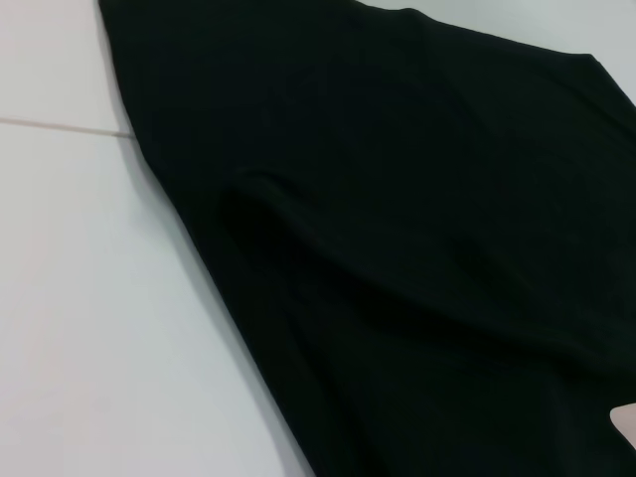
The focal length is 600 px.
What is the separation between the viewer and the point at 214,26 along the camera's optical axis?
0.39m

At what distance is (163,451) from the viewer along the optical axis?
19.2cm

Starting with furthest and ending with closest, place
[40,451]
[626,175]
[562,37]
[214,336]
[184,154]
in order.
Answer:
[562,37], [626,175], [184,154], [214,336], [40,451]

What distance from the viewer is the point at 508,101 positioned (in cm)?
48.3

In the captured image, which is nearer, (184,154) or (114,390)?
(114,390)

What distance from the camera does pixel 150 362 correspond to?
0.695 feet

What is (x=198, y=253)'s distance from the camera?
25.5cm

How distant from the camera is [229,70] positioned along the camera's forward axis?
0.36m

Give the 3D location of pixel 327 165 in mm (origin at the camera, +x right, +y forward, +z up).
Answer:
(9, 338, 43)

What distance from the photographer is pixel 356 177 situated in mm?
341

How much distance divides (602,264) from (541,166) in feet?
0.29

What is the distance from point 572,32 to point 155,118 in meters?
0.58

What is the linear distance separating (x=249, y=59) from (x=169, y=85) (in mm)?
69

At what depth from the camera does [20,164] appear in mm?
251

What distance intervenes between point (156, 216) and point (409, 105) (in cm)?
22.0

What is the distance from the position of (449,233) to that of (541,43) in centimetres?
38.6

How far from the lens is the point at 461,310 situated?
0.28 m

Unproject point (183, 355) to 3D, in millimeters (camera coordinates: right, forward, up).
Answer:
(-46, 218, -41)

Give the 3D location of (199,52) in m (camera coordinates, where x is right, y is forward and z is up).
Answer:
(-0.066, 0.359, 0.112)

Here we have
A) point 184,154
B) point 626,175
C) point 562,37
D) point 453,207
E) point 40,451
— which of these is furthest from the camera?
point 562,37

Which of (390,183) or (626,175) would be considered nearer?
(390,183)

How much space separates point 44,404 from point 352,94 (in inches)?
10.93

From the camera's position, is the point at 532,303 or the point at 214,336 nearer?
the point at 214,336
